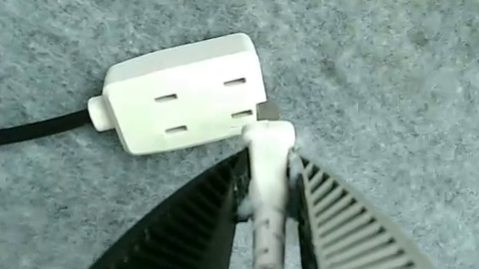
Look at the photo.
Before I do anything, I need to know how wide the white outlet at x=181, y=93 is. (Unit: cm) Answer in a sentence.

A grasp on the white outlet at x=181, y=93 requires a jaw opening of about 3.4 centimeters.

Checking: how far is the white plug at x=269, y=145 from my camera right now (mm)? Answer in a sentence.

Looking through the camera, the white plug at x=269, y=145 is about 131 millimeters away.

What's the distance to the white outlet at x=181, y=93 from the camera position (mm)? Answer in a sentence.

The estimated depth of the white outlet at x=181, y=93 from the camera is 141 millimeters.

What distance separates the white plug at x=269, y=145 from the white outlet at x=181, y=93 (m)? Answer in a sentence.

The distance separating the white plug at x=269, y=145 and the white outlet at x=181, y=93 is roughly 0.034 meters.

